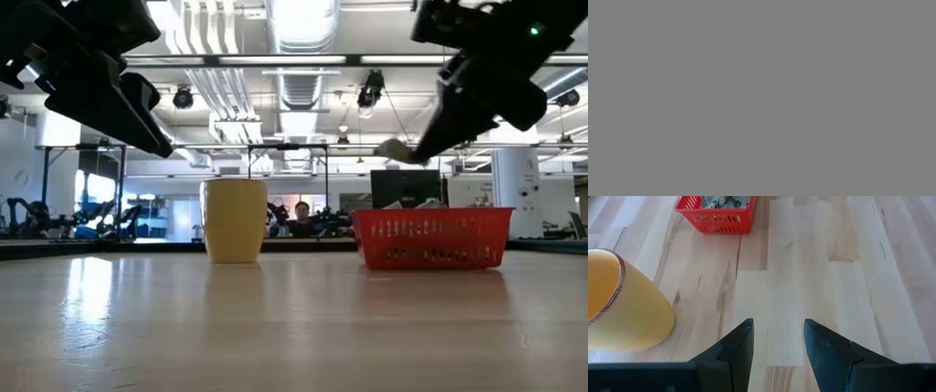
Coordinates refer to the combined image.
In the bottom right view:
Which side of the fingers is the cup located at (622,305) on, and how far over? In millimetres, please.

It's 126mm left.

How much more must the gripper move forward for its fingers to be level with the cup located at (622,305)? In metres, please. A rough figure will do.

Around 0.03m to go.

